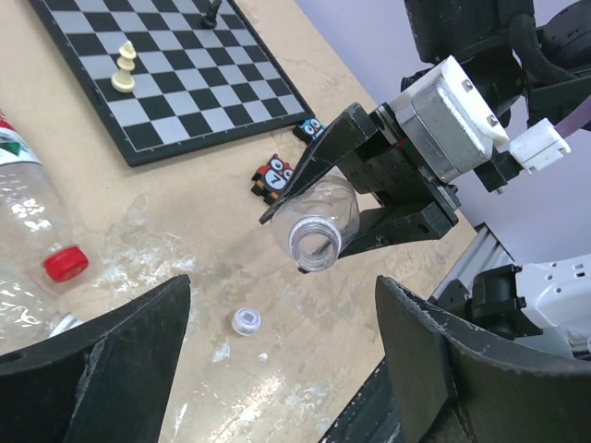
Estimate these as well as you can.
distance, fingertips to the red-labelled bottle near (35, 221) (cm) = 27.1
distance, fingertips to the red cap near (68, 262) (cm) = 24.9
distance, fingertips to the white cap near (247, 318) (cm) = 26.9
